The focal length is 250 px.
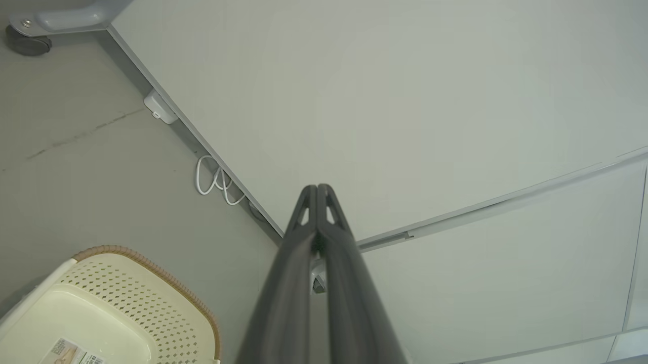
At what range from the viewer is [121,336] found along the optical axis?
1.369 ft

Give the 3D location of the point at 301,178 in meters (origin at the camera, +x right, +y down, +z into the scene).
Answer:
(-0.069, 0.013, 0.784)

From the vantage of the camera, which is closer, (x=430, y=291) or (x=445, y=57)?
(x=445, y=57)

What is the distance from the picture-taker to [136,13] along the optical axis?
55.4cm

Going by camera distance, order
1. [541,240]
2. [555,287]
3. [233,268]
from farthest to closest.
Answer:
[555,287] > [541,240] > [233,268]

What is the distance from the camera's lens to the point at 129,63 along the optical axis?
0.673m

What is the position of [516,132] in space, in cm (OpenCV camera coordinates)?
(53.0, -11.6, 66.8)

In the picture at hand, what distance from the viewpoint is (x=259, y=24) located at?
1.830 feet

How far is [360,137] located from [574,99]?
56.0 cm

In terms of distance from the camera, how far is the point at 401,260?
97.6 centimetres

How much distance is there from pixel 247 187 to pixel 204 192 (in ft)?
0.428

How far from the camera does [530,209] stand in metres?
0.802

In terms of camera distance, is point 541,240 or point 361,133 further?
point 541,240

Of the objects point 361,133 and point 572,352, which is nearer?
point 361,133

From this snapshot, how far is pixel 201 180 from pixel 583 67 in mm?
1065

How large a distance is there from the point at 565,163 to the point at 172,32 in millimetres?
1128

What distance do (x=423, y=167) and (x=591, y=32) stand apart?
0.488 metres

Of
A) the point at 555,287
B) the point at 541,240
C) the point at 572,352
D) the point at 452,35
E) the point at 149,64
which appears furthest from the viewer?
the point at 572,352

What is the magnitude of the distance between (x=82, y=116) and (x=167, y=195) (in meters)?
0.248

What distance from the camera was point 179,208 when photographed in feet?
2.132

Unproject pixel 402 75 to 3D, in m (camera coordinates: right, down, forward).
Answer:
(0.194, -0.244, 0.605)

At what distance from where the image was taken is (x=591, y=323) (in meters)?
1.127

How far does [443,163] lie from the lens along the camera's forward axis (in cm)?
73.3
